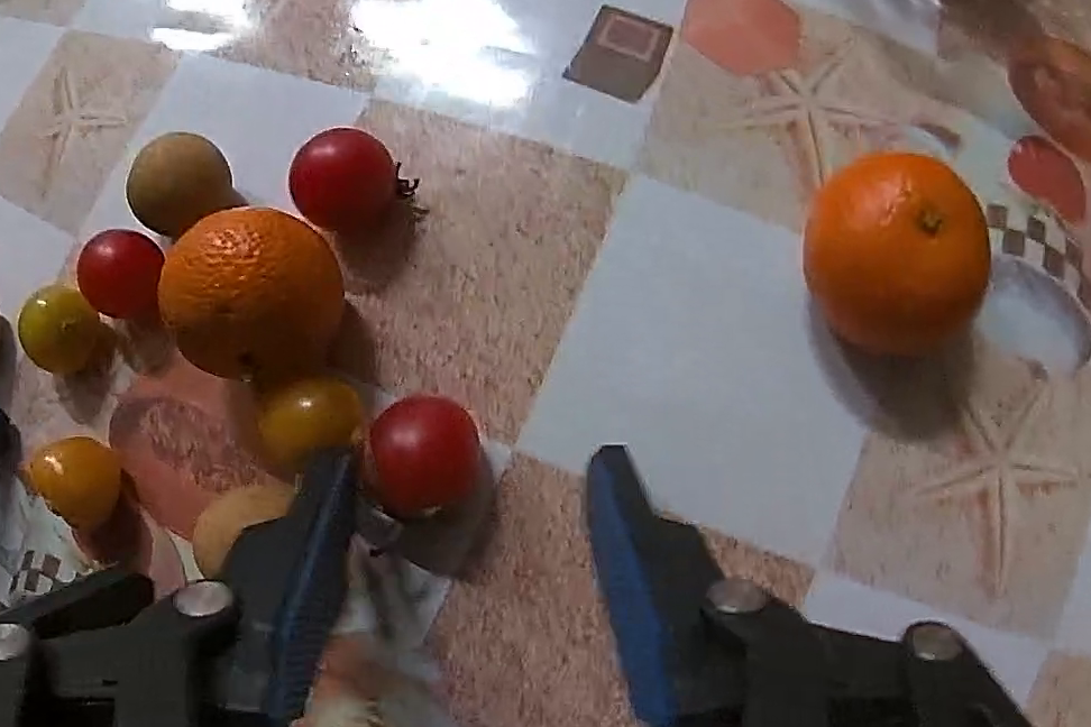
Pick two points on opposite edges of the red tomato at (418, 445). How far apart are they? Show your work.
True size: about 2.1 cm
Endpoints: (400, 400), (443, 507)
Apparent size = sqrt((443 - 400)^2 + (507 - 400)^2) = 115 px
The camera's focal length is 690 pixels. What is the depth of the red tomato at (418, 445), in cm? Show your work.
Depth = focal length * true size / apparent size = 690 * 2.1 / 115 = 12.6 cm
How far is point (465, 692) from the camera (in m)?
0.119
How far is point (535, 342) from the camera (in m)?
0.138
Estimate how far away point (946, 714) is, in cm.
4.7
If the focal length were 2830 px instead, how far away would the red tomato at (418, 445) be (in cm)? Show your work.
Depth = focal length * true size / apparent size = 2830 * 2.1 / 115 = 51.7 cm
